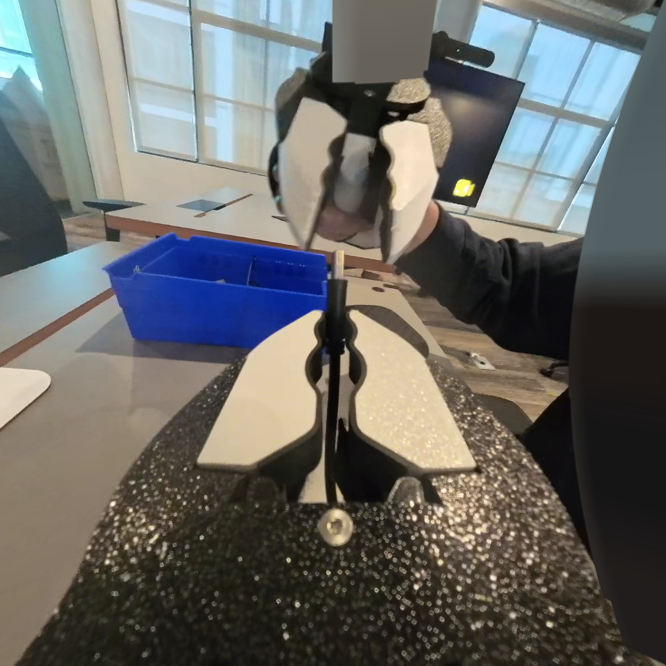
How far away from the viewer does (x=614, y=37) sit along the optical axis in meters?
3.022

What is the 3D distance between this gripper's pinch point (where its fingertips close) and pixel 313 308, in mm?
233

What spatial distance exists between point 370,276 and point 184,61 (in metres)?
3.965

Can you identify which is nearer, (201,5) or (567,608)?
(567,608)

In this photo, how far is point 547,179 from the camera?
150.56 inches

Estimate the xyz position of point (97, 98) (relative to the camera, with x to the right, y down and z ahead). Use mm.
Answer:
(-2542, -2535, 3019)

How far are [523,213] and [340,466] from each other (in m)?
4.999

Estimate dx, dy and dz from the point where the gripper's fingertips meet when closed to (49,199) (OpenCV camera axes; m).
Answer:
(-1.001, -0.461, 0.843)

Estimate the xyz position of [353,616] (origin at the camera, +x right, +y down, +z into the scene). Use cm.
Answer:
(0.3, 4.1, 4.0)

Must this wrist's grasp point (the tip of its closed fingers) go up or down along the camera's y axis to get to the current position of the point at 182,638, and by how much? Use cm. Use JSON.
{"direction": "down", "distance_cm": 5.1}

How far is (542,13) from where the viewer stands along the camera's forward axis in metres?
2.918

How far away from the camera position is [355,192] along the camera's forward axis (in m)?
0.186

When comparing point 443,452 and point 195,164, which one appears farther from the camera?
point 195,164

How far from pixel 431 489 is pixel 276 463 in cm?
3.5

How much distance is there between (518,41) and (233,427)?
4.933 metres

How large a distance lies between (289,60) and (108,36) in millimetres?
1842

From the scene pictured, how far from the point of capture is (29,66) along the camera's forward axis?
115.33 inches

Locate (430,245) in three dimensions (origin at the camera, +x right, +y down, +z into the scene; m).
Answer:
(0.105, -0.094, 0.300)

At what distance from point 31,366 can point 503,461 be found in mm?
449

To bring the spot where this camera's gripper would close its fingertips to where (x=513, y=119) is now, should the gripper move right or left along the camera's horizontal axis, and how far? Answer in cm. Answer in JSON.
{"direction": "right", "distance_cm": 223.1}

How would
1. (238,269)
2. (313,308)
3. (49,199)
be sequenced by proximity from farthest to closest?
(49,199) → (238,269) → (313,308)

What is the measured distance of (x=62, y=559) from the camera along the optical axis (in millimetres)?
179

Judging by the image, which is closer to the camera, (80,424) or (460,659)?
(460,659)

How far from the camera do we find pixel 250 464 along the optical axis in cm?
6.4

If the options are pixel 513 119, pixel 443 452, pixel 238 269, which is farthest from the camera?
pixel 513 119

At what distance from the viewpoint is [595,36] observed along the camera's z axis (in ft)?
9.958

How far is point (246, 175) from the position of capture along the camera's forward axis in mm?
3562
